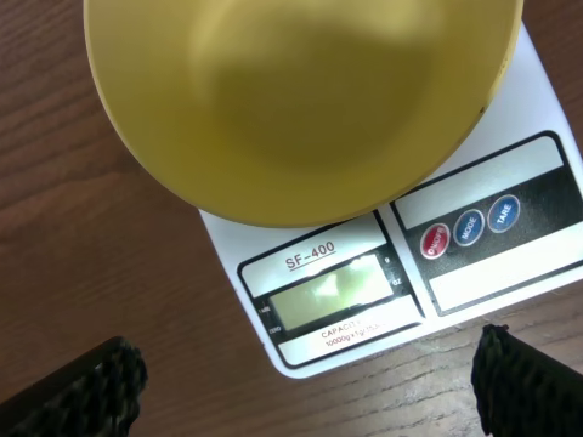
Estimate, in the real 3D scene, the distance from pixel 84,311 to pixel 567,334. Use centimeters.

24.4 cm.

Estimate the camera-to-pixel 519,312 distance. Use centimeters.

17.1 cm.

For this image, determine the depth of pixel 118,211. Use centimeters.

21.5 cm.

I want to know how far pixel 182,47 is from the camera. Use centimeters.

14.5 cm.

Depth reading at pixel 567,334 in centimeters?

16.7 cm.

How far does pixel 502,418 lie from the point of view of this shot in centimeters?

8.3 cm.

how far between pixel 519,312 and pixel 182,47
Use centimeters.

17.7 cm.

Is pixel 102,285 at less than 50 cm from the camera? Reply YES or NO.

YES.

